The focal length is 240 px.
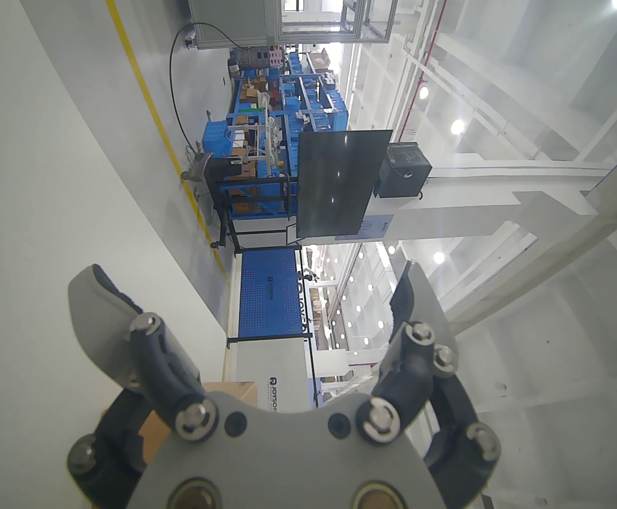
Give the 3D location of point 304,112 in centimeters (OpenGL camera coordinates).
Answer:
(-6.6, 230.8, -388.7)

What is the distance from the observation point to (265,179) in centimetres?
258.0

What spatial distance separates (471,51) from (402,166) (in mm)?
2833

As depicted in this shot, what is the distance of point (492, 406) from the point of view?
4348 mm

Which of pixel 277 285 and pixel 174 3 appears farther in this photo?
pixel 277 285

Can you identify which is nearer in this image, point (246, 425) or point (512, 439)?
point (246, 425)

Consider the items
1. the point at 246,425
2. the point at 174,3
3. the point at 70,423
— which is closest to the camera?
the point at 246,425

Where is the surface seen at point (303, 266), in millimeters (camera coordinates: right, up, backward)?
(-88, -187, -3916)

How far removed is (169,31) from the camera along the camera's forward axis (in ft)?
5.913

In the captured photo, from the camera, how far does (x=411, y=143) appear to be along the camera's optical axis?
11.829 feet

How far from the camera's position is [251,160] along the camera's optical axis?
2.602m

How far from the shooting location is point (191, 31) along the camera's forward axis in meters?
2.214

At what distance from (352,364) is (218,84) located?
584.4 centimetres

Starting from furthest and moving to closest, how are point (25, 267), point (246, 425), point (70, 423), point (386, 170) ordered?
point (386, 170) → point (70, 423) → point (25, 267) → point (246, 425)

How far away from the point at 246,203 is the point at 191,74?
1.506 metres

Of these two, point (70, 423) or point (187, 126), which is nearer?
point (70, 423)

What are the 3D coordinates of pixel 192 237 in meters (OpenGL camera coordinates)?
(-1.079, 0.155, -2.172)

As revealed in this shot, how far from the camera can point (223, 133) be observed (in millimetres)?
2709

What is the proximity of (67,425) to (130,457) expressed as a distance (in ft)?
0.945

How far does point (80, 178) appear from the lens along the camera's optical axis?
25.0 cm

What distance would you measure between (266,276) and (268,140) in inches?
76.32

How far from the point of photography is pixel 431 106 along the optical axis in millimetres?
4653

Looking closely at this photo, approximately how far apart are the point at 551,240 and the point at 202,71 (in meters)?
5.387
